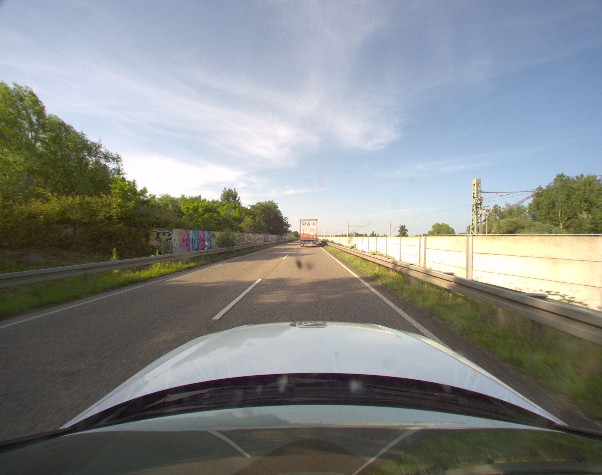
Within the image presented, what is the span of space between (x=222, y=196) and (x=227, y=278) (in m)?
60.8

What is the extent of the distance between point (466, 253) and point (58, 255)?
2076 centimetres

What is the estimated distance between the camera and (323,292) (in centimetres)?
623

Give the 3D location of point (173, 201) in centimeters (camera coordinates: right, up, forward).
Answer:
(-1853, 483, 3177)

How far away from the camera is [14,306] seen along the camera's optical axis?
4613mm

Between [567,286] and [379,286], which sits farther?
[567,286]

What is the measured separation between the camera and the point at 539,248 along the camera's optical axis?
1062 cm

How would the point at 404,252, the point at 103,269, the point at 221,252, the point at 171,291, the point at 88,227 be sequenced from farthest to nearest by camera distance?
the point at 404,252, the point at 221,252, the point at 88,227, the point at 103,269, the point at 171,291

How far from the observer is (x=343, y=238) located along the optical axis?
6428 centimetres

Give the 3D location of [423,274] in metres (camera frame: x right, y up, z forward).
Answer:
(3.04, -0.96, 5.80)

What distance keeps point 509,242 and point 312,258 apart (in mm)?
10957

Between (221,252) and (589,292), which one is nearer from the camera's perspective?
(589,292)

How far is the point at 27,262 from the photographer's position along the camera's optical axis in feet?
26.9

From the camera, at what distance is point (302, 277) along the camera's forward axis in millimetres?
8541

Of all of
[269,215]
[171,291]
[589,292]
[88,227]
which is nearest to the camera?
[171,291]

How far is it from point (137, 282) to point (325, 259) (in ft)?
34.1

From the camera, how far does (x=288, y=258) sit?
16016mm

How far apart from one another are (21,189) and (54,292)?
1156cm

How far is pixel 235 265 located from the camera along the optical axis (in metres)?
12.3

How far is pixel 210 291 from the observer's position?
6.42 m

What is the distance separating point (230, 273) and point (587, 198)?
70184 millimetres

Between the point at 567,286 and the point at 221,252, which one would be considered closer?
the point at 567,286

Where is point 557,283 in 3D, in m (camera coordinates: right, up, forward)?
(11.26, -2.09, 10.07)
